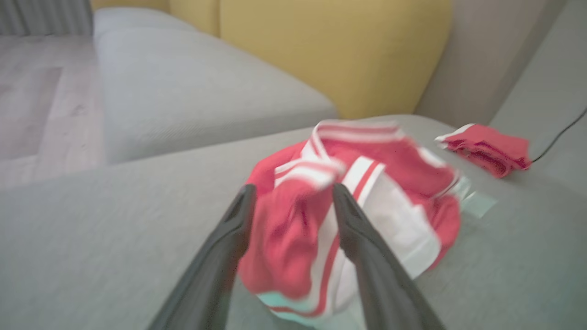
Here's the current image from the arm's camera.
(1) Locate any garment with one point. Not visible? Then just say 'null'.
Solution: column 403, row 170
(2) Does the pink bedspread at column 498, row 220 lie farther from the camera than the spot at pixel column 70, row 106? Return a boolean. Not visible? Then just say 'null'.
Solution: null
